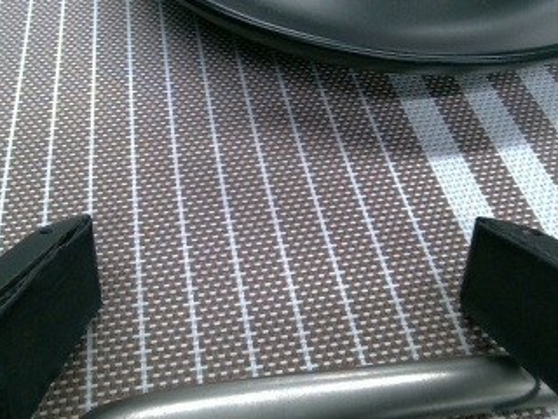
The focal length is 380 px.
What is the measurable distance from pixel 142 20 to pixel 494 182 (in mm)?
135

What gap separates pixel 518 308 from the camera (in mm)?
76

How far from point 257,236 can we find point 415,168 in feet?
0.174

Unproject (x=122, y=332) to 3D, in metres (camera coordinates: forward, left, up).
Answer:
(0.089, 0.038, -0.030)

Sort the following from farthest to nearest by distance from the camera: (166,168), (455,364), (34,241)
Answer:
(166,168)
(455,364)
(34,241)

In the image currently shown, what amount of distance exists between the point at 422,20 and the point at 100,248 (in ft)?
0.436

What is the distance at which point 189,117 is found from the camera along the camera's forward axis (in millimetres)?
120

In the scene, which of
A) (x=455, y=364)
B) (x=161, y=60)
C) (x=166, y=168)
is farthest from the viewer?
(x=161, y=60)

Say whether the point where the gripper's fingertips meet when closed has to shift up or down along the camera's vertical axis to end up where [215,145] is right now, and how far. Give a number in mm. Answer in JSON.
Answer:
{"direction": "up", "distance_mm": 26}

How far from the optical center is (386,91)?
0.131m

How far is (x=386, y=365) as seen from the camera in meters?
0.088

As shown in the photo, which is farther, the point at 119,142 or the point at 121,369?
the point at 119,142

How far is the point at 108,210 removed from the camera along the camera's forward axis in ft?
0.338

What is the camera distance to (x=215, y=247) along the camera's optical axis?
101 mm

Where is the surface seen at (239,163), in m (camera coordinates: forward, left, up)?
(0.114, 0.012, 0.014)

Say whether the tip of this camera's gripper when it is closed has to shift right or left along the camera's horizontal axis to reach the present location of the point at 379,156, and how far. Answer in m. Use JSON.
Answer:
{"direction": "right", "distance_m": 0.030}

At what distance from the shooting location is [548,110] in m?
0.132

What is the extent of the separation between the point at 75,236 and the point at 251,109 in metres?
0.072

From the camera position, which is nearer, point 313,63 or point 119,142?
point 119,142

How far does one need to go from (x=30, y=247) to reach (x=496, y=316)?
9.2 cm

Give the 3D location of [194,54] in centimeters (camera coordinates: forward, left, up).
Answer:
(13.3, 3.1, 5.6)

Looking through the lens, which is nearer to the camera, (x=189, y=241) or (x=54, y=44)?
(x=189, y=241)

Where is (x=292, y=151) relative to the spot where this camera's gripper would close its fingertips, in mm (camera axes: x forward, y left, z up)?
(4, -4, 24)

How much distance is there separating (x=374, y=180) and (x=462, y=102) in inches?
1.83

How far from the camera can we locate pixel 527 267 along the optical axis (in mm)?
74

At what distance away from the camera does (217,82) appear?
0.420 feet

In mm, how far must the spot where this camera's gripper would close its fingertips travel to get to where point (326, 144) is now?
31
